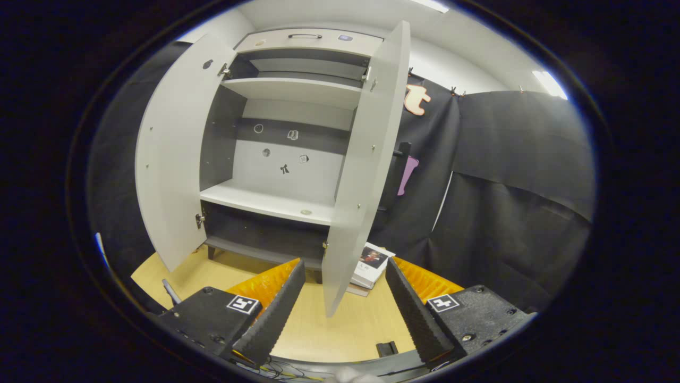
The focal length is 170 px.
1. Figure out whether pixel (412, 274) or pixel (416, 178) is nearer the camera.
pixel (412, 274)
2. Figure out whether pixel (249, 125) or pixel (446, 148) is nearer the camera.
pixel (249, 125)
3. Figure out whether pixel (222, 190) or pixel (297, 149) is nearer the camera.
pixel (222, 190)
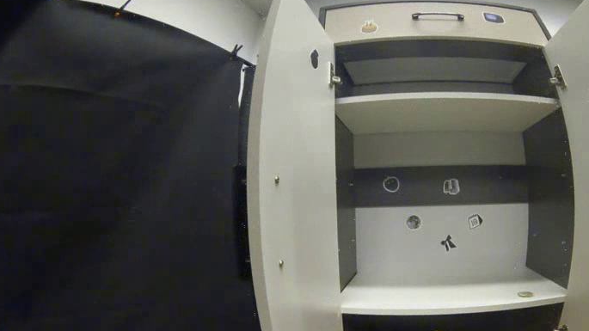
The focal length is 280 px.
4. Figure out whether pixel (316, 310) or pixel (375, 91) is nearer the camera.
pixel (316, 310)
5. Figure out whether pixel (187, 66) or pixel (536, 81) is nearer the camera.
pixel (536, 81)
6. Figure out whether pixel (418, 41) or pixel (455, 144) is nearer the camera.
pixel (418, 41)
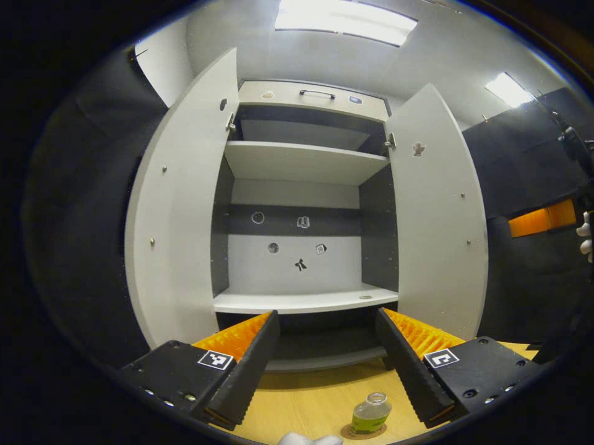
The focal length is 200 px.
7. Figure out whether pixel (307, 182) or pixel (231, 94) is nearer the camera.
pixel (231, 94)
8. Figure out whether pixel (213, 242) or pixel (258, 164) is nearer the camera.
pixel (213, 242)
